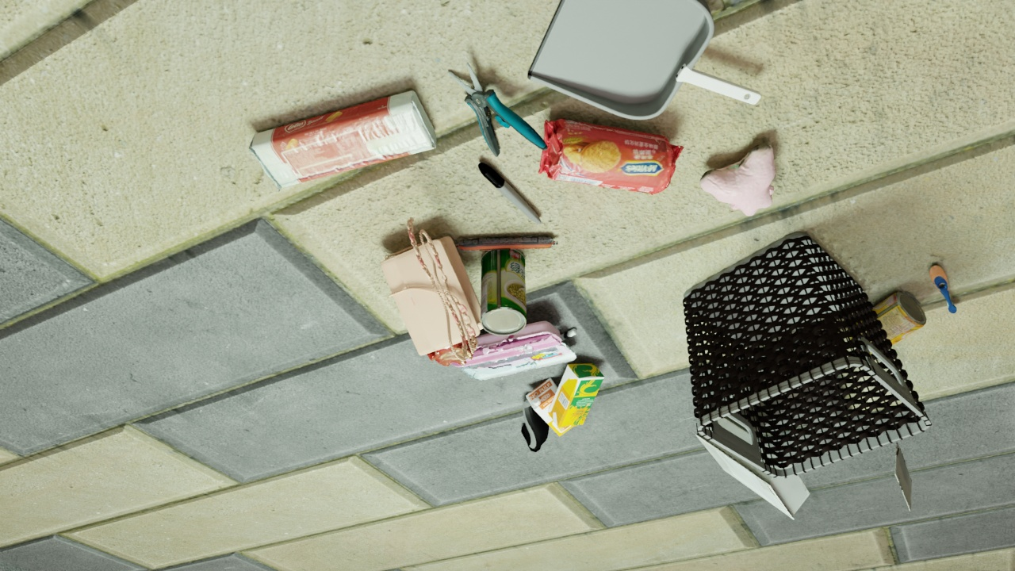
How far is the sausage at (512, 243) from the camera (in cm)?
107.0
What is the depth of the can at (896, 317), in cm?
118.4
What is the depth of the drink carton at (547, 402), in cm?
139.3
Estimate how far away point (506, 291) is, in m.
1.039
